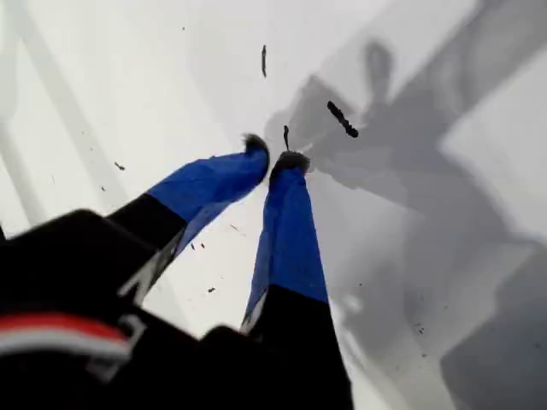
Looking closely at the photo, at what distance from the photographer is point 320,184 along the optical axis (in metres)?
0.169
